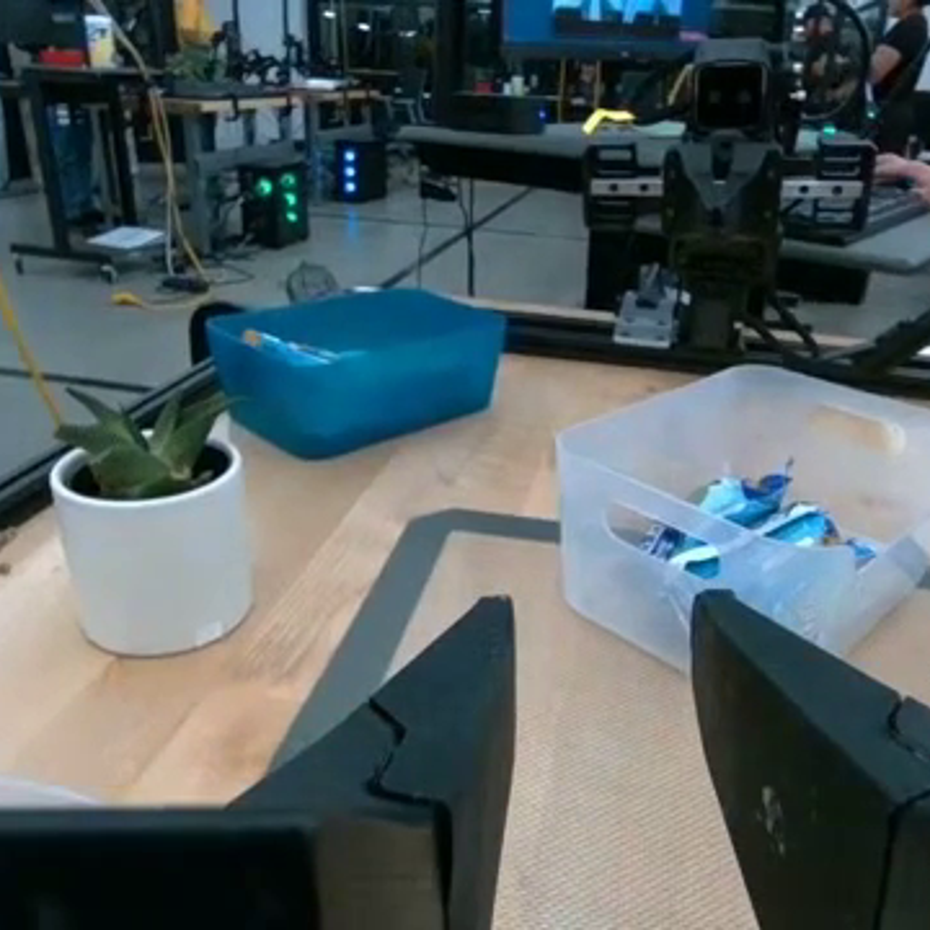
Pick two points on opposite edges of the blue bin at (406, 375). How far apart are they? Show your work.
Actual span: about 19.4 cm
Edges: (229, 395), (501, 346)
Span in pixels = sqrt((501 - 229)^2 + (395 - 346)^2) = 276 px
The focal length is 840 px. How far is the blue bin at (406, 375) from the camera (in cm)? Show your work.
Depth = focal length * actual span / span in pixels = 840 * 19.4 / 276 = 59.0 cm
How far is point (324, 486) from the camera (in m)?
0.512
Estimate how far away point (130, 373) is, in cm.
281.9
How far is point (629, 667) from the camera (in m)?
0.369
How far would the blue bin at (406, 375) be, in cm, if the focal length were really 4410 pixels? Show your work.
Depth = focal length * actual span / span in pixels = 4410 * 19.4 / 276 = 310.0 cm
